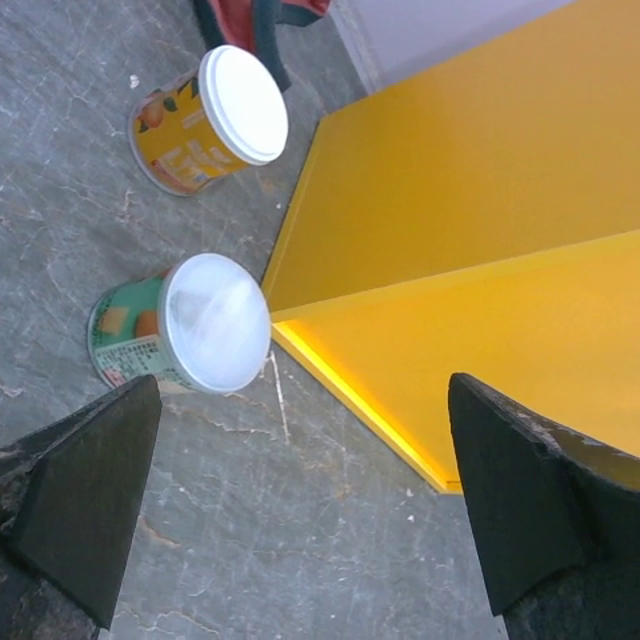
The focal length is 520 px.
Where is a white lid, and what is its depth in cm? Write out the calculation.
Position in the image: (240, 94)
Edges: (216, 49), (271, 160)
Size in pixels = √((271 − 216)² + (160 − 49)²) = 124 px
True size ≈ 6.5 cm
Distance = focal length × true size ÷ size in pixels = 520 × 6.5 ÷ 124 = 27.3 cm
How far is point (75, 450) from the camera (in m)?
0.097
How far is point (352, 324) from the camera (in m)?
0.362
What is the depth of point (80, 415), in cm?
11.3
